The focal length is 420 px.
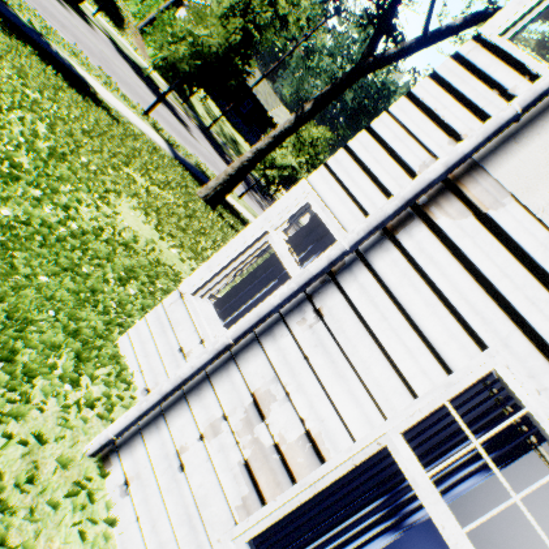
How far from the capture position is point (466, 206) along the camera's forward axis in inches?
98.7

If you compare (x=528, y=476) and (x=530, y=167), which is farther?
(x=528, y=476)

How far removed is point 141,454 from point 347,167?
9.40 feet

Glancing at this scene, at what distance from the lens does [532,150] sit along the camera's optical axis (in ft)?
7.93

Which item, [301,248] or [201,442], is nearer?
[201,442]

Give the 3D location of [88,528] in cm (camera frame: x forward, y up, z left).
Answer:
(285, -172, 124)

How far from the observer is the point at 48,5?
1982cm

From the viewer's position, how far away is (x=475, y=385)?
7.63ft

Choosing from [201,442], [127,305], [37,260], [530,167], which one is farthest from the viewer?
[127,305]

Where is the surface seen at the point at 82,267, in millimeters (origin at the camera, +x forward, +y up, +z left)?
(4984, 42, 2072)

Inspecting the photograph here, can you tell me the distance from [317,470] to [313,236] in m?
2.24

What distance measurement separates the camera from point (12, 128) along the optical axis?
23.8 ft

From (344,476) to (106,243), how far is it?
5.17m

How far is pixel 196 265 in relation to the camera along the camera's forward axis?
900cm

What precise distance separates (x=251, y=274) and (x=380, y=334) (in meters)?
2.01

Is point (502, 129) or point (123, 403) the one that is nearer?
point (502, 129)

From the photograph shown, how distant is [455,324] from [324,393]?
910mm

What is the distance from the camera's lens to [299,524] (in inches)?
106

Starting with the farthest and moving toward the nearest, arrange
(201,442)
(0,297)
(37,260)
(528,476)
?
(528,476) > (37,260) > (0,297) > (201,442)

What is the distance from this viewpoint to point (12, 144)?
21.4 ft

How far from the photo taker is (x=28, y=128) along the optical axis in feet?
25.3

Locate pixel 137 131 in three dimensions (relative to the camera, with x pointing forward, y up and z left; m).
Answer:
(17.45, 5.37, 5.06)

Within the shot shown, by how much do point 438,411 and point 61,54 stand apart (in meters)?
17.8
